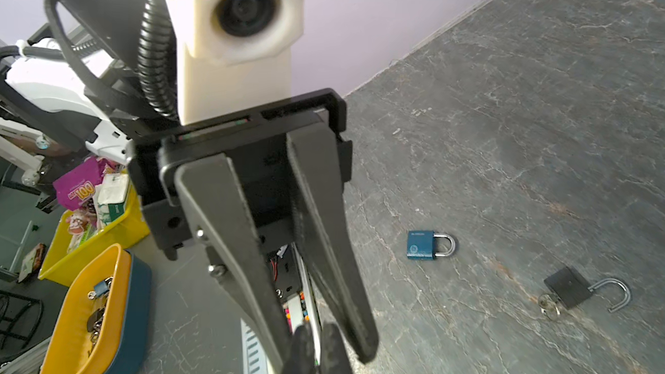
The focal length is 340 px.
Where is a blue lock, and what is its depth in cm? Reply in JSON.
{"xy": [418, 238], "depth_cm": 47.7}
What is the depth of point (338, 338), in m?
0.085
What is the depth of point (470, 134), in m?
0.548
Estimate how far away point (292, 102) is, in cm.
16.3
